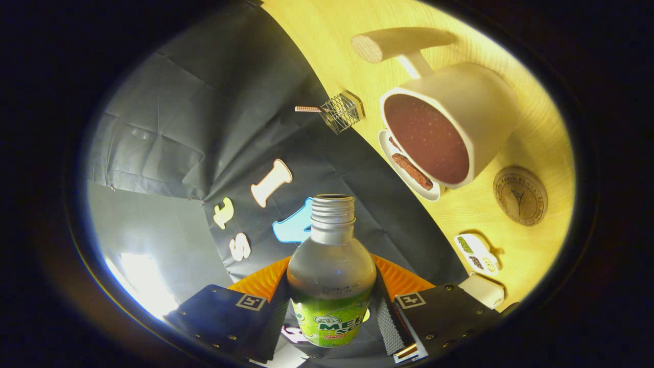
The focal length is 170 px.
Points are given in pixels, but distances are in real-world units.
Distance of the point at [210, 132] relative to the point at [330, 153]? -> 0.687m
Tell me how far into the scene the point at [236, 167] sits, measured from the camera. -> 0.970m
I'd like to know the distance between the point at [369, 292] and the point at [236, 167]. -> 1.125m
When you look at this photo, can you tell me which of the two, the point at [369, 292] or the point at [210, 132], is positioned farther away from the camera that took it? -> The point at [210, 132]
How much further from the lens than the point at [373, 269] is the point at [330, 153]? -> 0.638m
